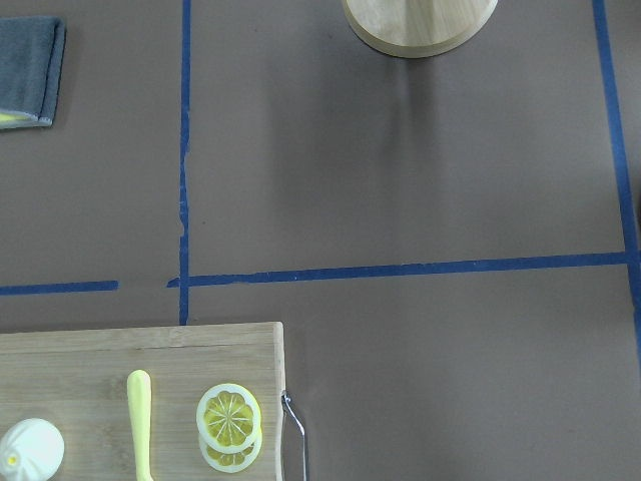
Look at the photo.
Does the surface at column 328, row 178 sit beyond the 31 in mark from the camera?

no

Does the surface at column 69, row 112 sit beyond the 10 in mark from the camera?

yes

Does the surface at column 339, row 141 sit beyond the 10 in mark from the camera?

yes

